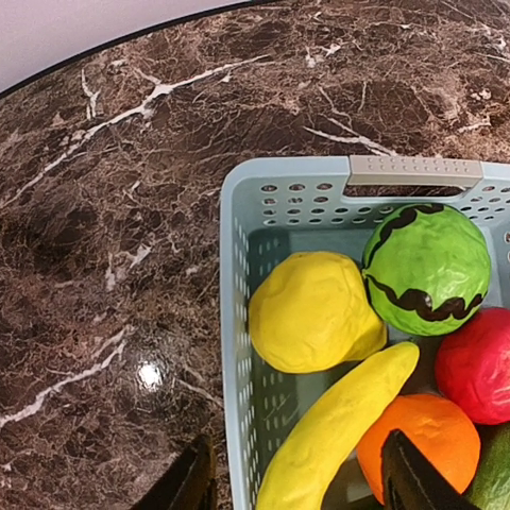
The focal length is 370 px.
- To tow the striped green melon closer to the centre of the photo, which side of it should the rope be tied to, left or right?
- left
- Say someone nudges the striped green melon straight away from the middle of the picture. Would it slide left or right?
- right
